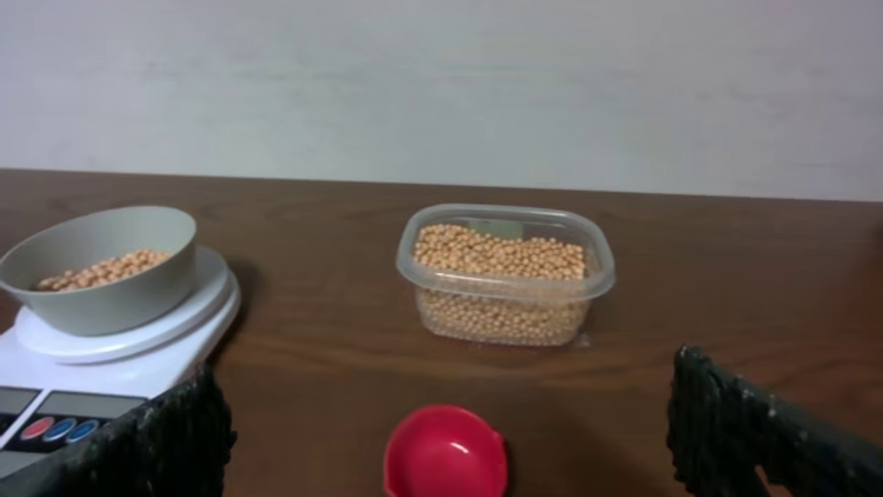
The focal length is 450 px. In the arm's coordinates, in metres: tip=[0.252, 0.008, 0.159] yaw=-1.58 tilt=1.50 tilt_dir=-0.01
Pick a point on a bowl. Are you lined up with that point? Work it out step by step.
Bowl: at (102, 309)
Going straight down, the gripper lands: below the picture
Gap right in the picture ~ -0.213 m
Gap up in the picture ~ 0.162 m
Picture right, in the arm's axes = (cos(yaw), sin(yaw)) = (cos(-1.58), sin(-1.58)) = (-0.009, -1.000)
Picture up, in the arm's axes = (-sin(yaw), cos(yaw)) = (1.000, -0.009)
Move = gap right * picture right + gap up * picture up = -0.213 * (-0.009, -1.000) + 0.162 * (1.000, -0.009) = (0.164, 0.212) m
Goal = tip + move = (0.252, 0.008) + (0.164, 0.212) = (0.416, 0.220) m
Length of the move = sqrt(0.164**2 + 0.212**2) = 0.268 m
Lined up (within 0.02 m)? 0.268 >= 0.02, so no
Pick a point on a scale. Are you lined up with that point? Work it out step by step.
Scale: at (75, 378)
Going straight down, the gripper lands: below the picture
Gap right in the picture ~ -0.237 m
Gap up in the picture ~ 0.148 m
Picture right, in the arm's axes = (cos(yaw), sin(yaw)) = (cos(-1.58), sin(-1.58)) = (-0.009, -1.000)
Picture up, in the arm's axes = (-sin(yaw), cos(yaw)) = (1.000, -0.009)
Move = gap right * picture right + gap up * picture up = -0.237 * (-0.009, -1.000) + 0.148 * (1.000, -0.009) = (0.150, 0.236) m
Goal = tip + move = (0.252, 0.008) + (0.150, 0.236) = (0.402, 0.244) m
Length of the move = sqrt(0.150**2 + 0.236**2) = 0.280 m
Lined up (within 0.02 m)? 0.280 >= 0.02, so no
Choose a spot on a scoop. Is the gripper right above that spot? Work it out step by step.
Scoop: at (446, 454)
Going straight down, the gripper lands: below the picture
Gap right in the picture ~ 0.007 m
Gap up in the picture ~ 0.102 m
Picture right, in the arm's axes = (cos(yaw), sin(yaw)) = (cos(-1.58), sin(-1.58)) = (-0.009, -1.000)
Picture up, in the arm's axes = (-sin(yaw), cos(yaw)) = (1.000, -0.009)
Move = gap right * picture right + gap up * picture up = 0.007 * (-0.009, -1.000) + 0.102 * (1.000, -0.009) = (0.102, -0.008) m
Goal = tip + move = (0.252, 0.008) + (0.102, -0.008) = (0.354, 0.000) m
Length of the move = sqrt(0.102**2 + (-0.008)**2) = 0.102 m
Lined up (within 0.02 m)? 0.102 >= 0.02, so no
